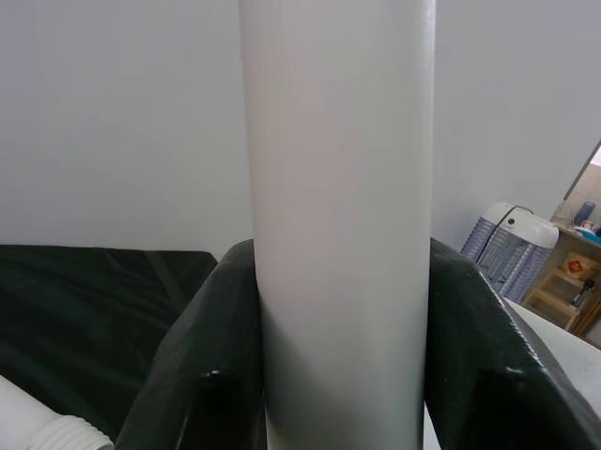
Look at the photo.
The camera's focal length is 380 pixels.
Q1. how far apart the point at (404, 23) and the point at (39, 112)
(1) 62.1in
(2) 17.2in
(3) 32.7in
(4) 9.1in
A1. 2

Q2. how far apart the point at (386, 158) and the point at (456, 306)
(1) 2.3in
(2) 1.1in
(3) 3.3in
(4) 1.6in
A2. 2

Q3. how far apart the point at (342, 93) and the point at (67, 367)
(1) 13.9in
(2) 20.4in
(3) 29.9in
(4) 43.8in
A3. 1

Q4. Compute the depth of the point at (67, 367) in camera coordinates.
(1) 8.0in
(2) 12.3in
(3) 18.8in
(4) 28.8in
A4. 2

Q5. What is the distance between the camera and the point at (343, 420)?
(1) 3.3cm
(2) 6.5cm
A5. 2

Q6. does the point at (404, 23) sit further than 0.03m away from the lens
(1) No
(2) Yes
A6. 2

